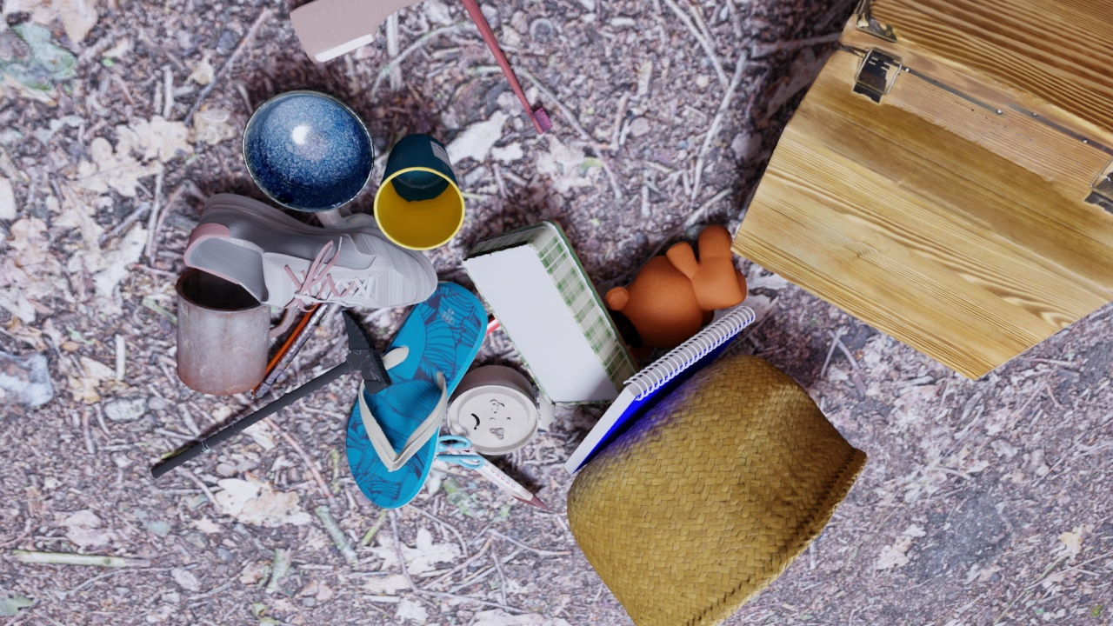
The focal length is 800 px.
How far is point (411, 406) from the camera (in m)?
0.848
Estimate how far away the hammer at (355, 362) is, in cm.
89.2
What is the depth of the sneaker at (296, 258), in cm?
75.4
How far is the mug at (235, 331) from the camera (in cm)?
81.8
